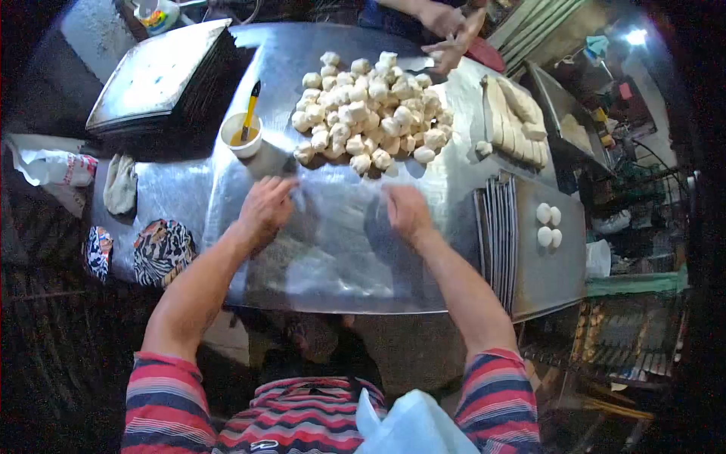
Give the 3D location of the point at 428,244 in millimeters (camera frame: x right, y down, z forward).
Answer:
(158, 25, 446)

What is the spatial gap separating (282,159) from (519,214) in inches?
22.49

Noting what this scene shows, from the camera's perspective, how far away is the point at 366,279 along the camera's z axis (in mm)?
488

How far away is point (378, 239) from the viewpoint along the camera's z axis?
20.31 inches

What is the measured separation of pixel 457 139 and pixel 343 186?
1.192 ft

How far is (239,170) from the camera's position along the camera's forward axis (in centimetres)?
47.6

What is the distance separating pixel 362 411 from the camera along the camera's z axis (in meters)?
0.217

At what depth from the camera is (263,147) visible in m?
0.504

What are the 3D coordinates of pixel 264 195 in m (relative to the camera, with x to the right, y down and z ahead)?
(-0.155, -0.068, 0.401)

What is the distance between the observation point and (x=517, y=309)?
396 millimetres

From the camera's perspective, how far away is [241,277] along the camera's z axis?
44.4cm

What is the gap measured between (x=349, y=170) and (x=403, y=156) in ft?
0.481

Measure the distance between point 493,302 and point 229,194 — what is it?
562mm

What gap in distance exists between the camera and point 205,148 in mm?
482

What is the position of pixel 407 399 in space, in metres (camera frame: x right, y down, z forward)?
(0.060, 0.173, 0.189)

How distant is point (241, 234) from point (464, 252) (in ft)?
1.661

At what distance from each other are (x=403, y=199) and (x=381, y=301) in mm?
219

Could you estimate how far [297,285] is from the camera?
0.461 m
